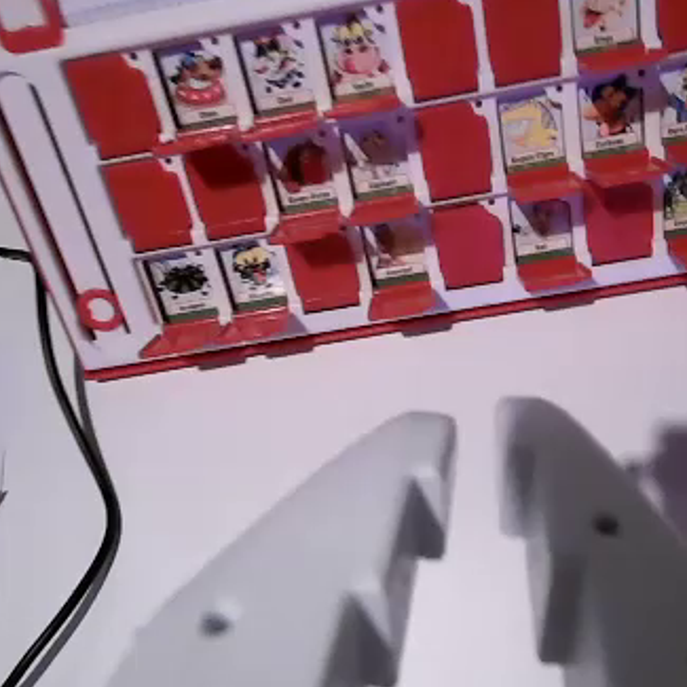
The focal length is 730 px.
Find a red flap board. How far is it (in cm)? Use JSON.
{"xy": [432, 17], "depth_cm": 27.2}
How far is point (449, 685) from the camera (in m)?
0.280
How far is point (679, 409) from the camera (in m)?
0.305
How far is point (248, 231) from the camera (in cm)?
30.2
